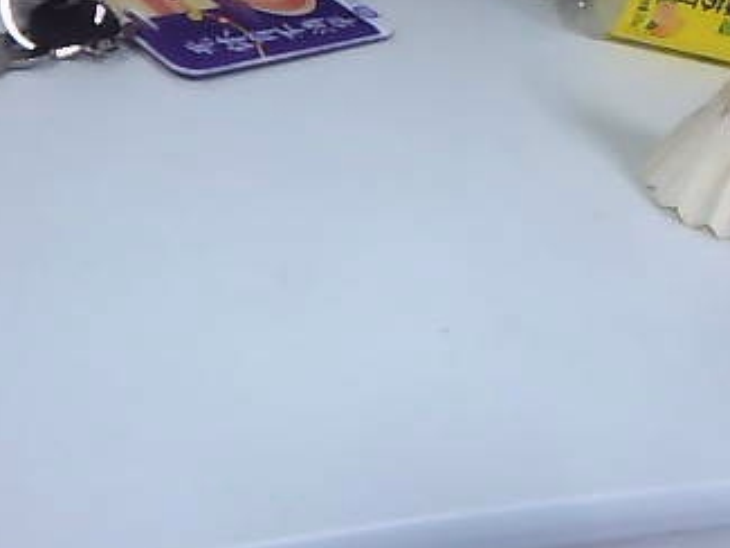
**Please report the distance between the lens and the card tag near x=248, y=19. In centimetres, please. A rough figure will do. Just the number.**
39

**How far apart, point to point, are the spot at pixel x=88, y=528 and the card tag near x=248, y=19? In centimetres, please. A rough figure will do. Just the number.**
24

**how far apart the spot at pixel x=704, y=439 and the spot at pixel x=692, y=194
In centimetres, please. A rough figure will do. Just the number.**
11

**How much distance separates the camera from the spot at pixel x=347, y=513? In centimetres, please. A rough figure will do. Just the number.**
22

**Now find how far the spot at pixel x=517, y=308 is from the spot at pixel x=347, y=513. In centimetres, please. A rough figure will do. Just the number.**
10

